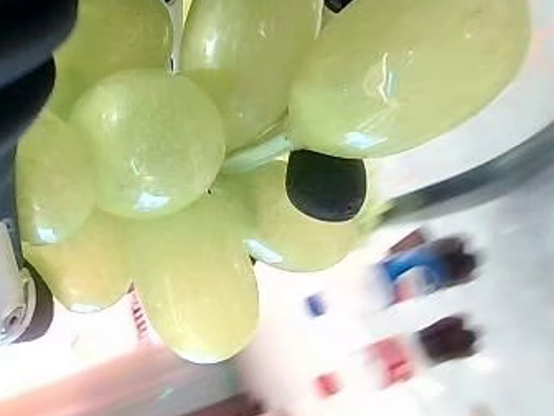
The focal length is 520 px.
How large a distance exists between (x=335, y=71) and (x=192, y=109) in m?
0.03

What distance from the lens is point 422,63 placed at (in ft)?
0.28

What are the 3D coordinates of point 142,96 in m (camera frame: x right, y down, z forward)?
(-0.024, -0.019, 0.091)

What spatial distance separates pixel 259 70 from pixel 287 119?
0.01 metres

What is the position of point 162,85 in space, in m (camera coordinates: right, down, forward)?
(-0.020, -0.022, 0.093)

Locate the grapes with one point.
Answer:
[195, 129]

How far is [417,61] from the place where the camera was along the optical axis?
85 millimetres

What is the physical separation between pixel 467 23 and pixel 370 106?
1.7 centimetres

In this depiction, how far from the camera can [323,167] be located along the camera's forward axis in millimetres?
109

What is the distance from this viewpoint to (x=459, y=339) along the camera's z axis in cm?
68.9

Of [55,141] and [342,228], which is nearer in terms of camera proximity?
[55,141]

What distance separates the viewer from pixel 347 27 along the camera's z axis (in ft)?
0.30

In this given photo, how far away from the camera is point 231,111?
102 mm

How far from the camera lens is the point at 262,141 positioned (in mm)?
110

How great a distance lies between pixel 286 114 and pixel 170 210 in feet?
0.10

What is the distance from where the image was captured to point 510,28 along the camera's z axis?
86mm
